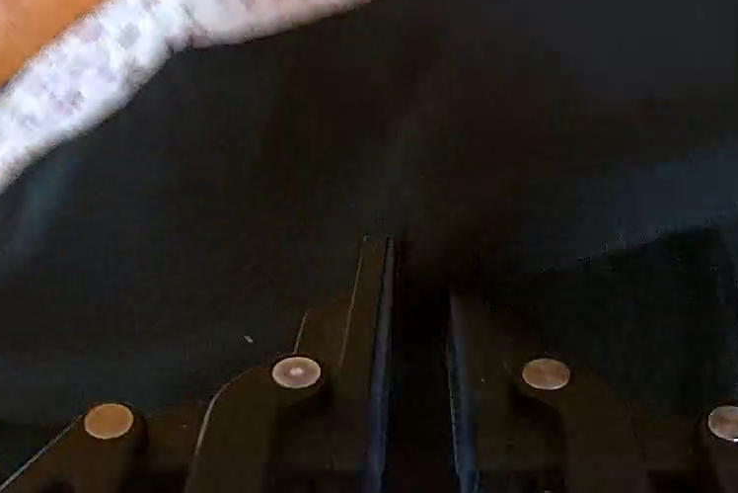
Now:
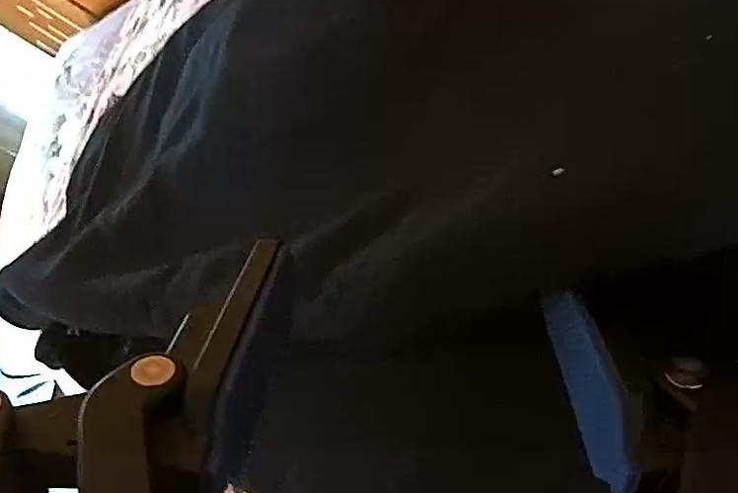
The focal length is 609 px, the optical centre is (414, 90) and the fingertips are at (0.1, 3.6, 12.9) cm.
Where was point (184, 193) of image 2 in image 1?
[20, 299]
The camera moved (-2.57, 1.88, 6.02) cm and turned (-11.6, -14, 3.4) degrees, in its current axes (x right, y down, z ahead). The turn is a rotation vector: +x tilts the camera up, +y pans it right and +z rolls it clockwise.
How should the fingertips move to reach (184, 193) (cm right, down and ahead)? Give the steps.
Match in image 1: (20, 299)
Lens distortion: too large to triangulate
Depth ≈ 21.7 cm
Right of the camera ≈ -8.7 cm
Down from the camera ≈ 3.9 cm
Offset = (right, down, depth) - fingertips = (-8.7, 3.9, 21.7) - (0.1, 3.6, 12.9) = (-8.8, 0.3, 8.8) cm
Between the fingers? no
